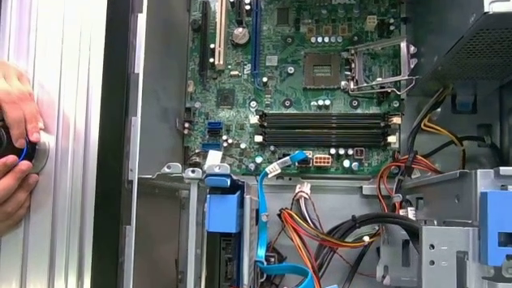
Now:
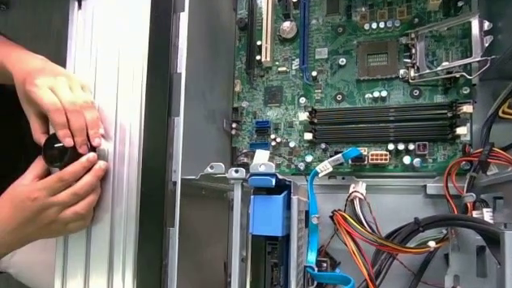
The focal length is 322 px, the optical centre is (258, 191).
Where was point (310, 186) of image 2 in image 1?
[260, 186]
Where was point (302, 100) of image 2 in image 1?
[253, 104]
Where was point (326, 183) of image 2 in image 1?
[274, 183]
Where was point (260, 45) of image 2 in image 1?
[213, 48]
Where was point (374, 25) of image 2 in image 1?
[319, 39]
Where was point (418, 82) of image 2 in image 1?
[356, 94]
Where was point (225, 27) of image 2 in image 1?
[180, 28]
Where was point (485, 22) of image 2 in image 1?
[411, 46]
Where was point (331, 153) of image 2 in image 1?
[279, 155]
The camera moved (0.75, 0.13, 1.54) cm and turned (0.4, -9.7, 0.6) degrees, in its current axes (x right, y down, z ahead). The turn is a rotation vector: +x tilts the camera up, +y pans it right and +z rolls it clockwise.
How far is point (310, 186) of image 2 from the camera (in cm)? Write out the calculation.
In image 1: (260, 186)
Lens distortion: small
Corrected for the turn = (260, 186) rotated by (-0.4, 9.7, -0.6) degrees = (315, 188)
Parallax in x = 315 - 310 = 5 px, too small to triangulate
Depth by eye ≈ 29.9 cm
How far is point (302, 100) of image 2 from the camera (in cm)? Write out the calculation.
In image 1: (253, 104)
Lens distortion: small
Corrected for the turn = (253, 104) rotated by (-0.4, 9.7, -0.6) degrees = (307, 105)
Parallax in x = 307 - 302 = 5 px, too small to triangulate
Depth by eye ≈ 35.3 cm
